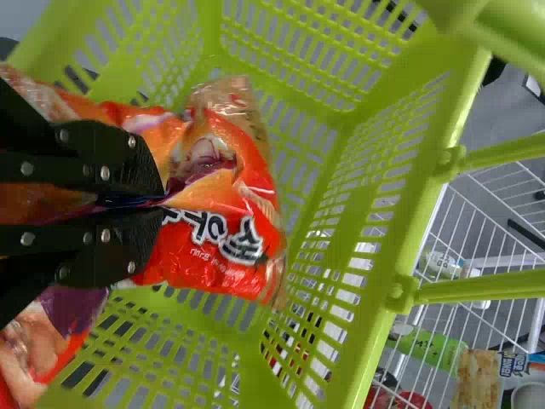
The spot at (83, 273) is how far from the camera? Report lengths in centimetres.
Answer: 12.0 centimetres.
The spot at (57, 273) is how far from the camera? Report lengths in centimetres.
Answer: 11.0 centimetres.
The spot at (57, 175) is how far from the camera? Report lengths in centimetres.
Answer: 10.8 centimetres.
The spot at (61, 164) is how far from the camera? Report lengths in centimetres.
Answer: 10.9 centimetres.
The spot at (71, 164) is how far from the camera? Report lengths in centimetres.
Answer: 11.2 centimetres.
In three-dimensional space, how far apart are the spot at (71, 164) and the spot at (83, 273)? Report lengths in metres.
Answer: I get 0.039 metres.
